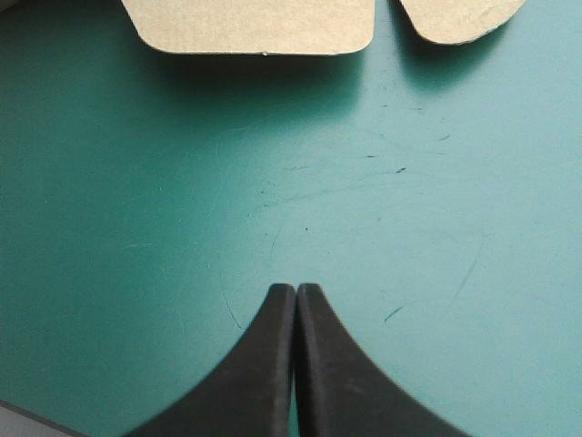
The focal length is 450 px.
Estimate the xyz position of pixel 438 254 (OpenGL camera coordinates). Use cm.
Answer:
(7.9, -3.0, -23.9)

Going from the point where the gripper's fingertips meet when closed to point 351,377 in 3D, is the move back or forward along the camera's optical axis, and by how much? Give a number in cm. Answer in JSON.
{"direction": "back", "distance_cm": 4.6}

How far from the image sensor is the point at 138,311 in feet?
0.776

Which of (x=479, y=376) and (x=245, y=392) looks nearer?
(x=245, y=392)

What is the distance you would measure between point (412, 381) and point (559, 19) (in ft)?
0.774

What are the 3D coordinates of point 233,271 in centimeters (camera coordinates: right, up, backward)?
(-3.0, -4.0, -24.1)

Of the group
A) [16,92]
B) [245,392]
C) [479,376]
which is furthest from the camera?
[16,92]

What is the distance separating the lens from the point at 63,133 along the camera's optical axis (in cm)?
27.2

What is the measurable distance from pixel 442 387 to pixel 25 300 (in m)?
0.218

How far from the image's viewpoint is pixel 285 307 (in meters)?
0.103

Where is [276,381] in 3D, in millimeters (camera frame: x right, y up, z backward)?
(-2, -30, -75)

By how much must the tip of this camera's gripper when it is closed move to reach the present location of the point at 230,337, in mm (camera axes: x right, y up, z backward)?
(-32, -39, -108)

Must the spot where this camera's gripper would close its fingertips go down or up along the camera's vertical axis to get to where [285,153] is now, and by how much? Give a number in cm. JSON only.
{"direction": "up", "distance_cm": 5.8}

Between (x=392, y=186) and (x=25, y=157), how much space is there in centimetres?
21.5

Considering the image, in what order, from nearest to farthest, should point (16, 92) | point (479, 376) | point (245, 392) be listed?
point (245, 392) < point (479, 376) < point (16, 92)

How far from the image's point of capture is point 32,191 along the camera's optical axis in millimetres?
261

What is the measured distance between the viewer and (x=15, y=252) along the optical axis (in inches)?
9.84

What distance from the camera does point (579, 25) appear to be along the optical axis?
0.281 metres

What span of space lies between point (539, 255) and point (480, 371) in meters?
0.068

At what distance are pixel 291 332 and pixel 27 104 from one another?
0.260 meters

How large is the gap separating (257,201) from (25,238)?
0.130 m

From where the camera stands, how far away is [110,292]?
9.46 inches

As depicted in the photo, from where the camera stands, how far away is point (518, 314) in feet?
0.747

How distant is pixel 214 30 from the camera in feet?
0.799

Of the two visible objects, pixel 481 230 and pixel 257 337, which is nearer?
pixel 257 337

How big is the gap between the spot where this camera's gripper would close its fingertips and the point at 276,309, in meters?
0.022
